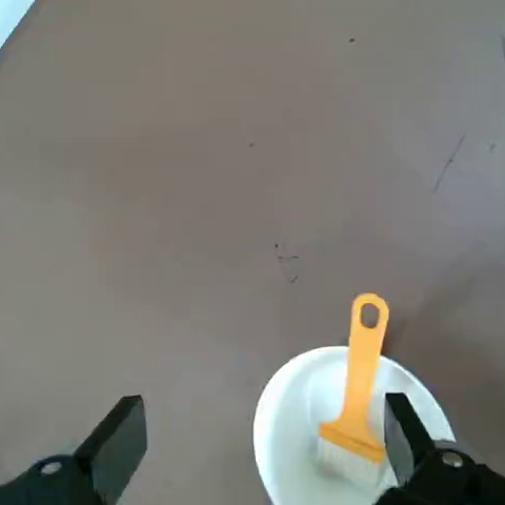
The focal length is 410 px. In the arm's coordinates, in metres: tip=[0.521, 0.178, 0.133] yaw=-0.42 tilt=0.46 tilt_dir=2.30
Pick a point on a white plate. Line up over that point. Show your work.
White plate: at (300, 421)
Spot straight below the gripper: (339, 357)
Gap right in the image ≈ -0.036 m
Gap up in the image ≈ -0.049 m
Image right, in the arm's axes = (cos(yaw), sin(yaw)) = (cos(-0.42), sin(-0.42)) = (0.913, -0.408)
Image up, in the arm's axes = (-sin(yaw), cos(yaw)) = (0.408, 0.913)
Move = gap right × image right + gap up × image up = -0.036 × (0.913, -0.408) + (-0.049) × (0.408, 0.913) = (-0.053, -0.030) m
Target = tip + move = (0.521, 0.178) + (-0.053, -0.030) = (0.468, 0.148) m
Length of the move = √((-0.053)² + (-0.030)²) = 0.061 m
Lined up already (within 0.02 m)? 0.061 ≥ 0.02, so no
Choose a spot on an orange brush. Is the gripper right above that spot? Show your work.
Orange brush: at (358, 385)
Spot straight below the gripper: (339, 357)
Gap right in the image ≈ 0.008 m
Gap up in the image ≈ -0.018 m
Image right, in the arm's axes = (cos(yaw), sin(yaw)) = (cos(-0.42), sin(-0.42)) = (0.913, -0.408)
Image up, in the arm's axes = (-sin(yaw), cos(yaw)) = (0.408, 0.913)
Move = gap right × image right + gap up × image up = 0.008 × (0.913, -0.408) + (-0.018) × (0.408, 0.913) = (0.000, -0.020) m
Target = tip + move = (0.521, 0.178) + (0.000, -0.020) = (0.521, 0.158) m
Length of the move = √(0.000² + (-0.020)²) = 0.02000 m
Lined up (within 0.02 m)? 0.02000 ≥ 0.02, so no
